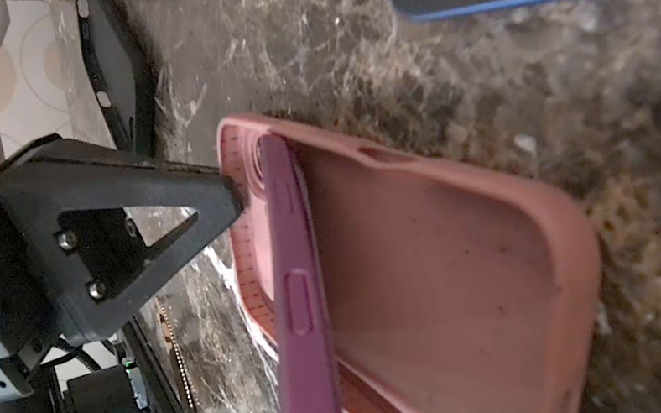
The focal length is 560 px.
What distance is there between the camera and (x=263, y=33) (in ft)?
0.623

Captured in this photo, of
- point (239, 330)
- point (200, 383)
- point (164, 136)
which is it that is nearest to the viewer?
point (239, 330)

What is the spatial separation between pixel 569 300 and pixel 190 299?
270 millimetres

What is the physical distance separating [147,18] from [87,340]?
0.528 ft

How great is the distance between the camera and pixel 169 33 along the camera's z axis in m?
0.274

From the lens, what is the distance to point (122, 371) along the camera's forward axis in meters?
0.486

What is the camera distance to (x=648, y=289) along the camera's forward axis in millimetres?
86

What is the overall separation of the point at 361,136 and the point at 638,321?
0.266ft

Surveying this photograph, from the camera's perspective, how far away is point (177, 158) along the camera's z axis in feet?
0.988

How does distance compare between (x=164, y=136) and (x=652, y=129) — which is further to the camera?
(x=164, y=136)

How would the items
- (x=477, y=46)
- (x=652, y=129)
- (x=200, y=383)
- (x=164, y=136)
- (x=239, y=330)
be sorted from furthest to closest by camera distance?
(x=200, y=383) > (x=164, y=136) > (x=239, y=330) > (x=477, y=46) > (x=652, y=129)

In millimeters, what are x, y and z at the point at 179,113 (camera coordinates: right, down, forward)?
(-74, -40, 284)

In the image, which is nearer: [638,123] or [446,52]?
[638,123]

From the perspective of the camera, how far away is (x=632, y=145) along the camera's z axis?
0.285 ft

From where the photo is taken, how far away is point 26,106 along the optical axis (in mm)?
665

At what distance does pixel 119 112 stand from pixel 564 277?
35.3cm

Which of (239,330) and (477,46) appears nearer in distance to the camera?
(477,46)

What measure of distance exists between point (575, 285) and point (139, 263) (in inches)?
7.15

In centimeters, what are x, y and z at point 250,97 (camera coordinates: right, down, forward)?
(-2.8, -3.4, 20.6)

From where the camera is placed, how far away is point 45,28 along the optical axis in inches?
25.66

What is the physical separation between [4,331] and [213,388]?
15.1 centimetres

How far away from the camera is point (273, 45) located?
18.5 centimetres

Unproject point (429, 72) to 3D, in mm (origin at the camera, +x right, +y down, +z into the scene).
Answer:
(21, -25, 124)
